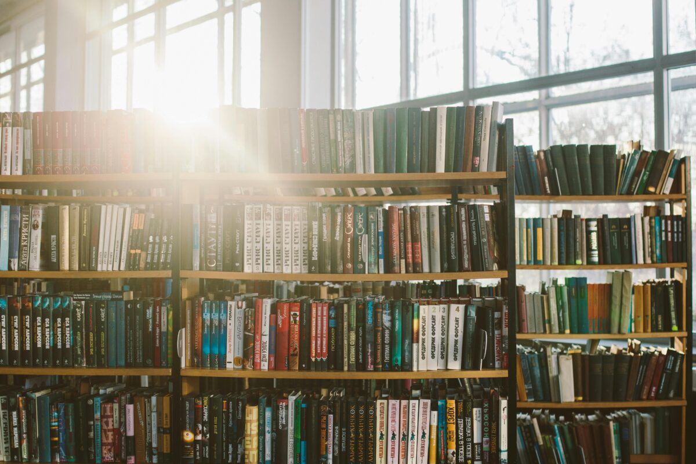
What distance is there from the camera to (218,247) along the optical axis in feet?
6.73

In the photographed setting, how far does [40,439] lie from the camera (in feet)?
6.88

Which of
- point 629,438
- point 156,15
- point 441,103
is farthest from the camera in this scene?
point 156,15

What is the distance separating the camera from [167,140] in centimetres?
207

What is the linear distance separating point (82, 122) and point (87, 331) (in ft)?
2.89

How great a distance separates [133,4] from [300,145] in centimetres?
599

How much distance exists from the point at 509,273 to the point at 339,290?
1405mm

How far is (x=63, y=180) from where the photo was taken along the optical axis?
2059 millimetres

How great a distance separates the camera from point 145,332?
6.84 feet

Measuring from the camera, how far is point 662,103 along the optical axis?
10.7 ft

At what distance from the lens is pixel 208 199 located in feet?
8.32

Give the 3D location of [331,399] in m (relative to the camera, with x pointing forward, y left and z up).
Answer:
(2.01, 0.07, -0.67)

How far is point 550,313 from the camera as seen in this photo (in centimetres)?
289

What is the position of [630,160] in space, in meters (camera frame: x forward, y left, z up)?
(2.89, -1.63, 0.41)

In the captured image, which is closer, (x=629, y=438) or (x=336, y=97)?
(x=629, y=438)

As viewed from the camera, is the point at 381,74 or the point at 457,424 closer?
the point at 457,424

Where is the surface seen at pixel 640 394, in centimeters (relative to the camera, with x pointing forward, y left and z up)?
(286, -167, -93)

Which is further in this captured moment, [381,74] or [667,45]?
[381,74]

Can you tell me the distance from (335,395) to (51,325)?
1.23 metres

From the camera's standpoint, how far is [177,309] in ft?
6.75

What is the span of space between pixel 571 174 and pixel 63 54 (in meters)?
6.67

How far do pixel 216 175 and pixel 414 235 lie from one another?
835 mm

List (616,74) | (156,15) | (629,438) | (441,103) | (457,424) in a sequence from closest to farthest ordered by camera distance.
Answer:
(457,424) → (629,438) → (616,74) → (441,103) → (156,15)
